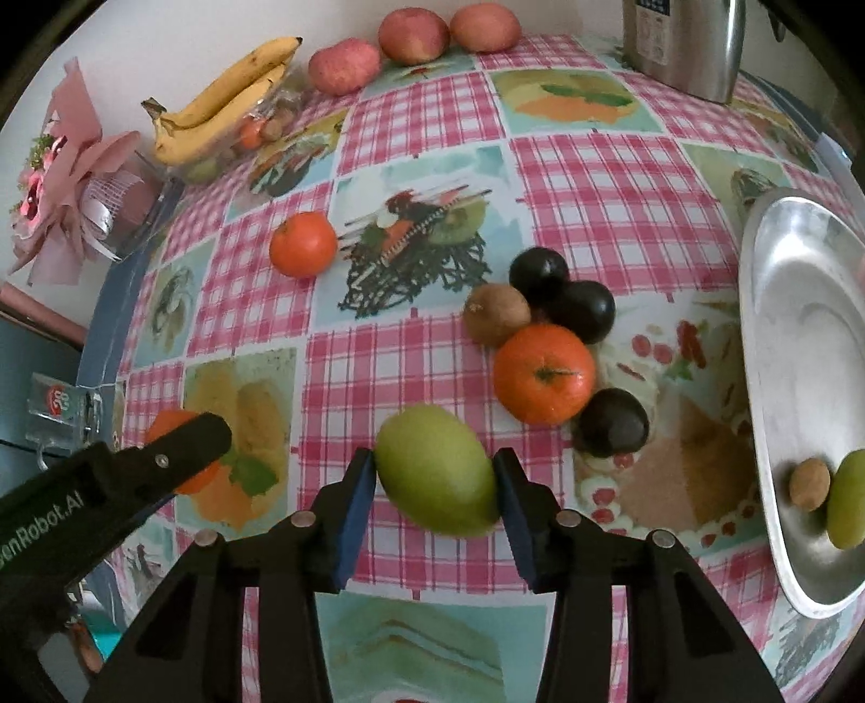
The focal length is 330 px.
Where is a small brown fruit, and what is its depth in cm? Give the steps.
Pixel: (497, 311)
Edge pixels: (467, 332), (519, 292)
Size in the image = sqrt((519 - 467)^2 + (332 - 292)^2) = 66 px
True size ≈ 2.5 cm
Depth = focal length * true size / size in the image = 330 * 2.5 / 66 = 12.5 cm
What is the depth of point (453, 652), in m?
0.10
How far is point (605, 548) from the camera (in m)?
0.06
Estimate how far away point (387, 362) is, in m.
0.15
